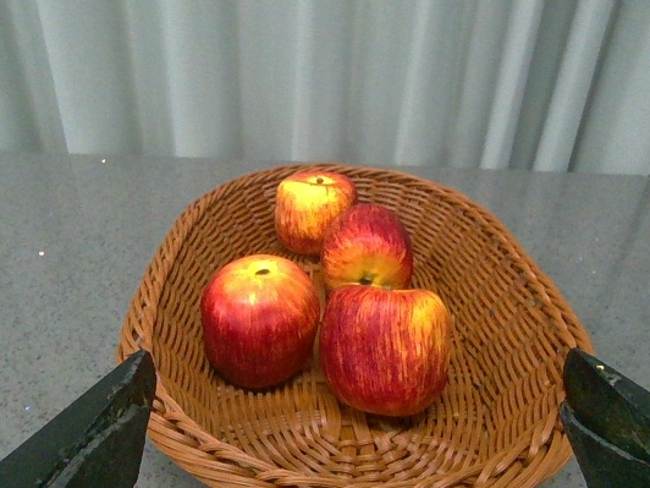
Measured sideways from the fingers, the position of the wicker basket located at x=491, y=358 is 4.0 inches to the right.
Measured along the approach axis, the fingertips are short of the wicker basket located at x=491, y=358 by 5.6 inches.
